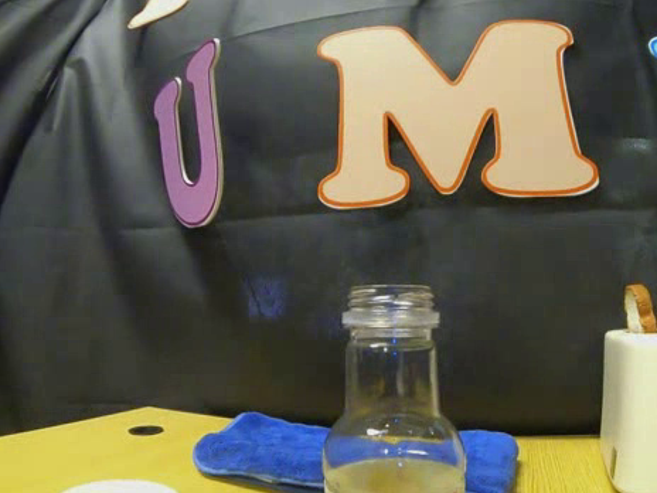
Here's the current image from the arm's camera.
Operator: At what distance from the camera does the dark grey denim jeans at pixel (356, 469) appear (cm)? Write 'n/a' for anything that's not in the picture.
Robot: n/a
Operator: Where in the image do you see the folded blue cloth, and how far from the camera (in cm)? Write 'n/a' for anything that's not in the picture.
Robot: (306, 454), 43.8 centimeters
